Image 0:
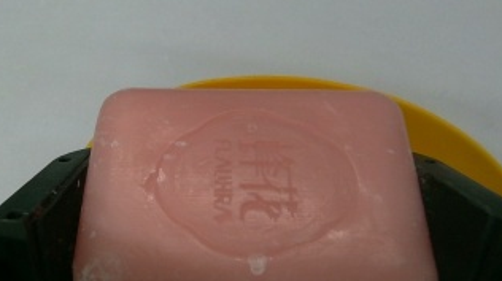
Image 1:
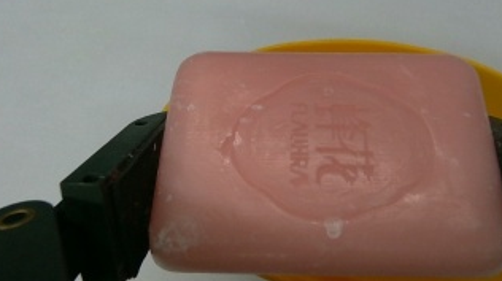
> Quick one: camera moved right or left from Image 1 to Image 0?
Right
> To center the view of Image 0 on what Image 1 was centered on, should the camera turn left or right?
Left
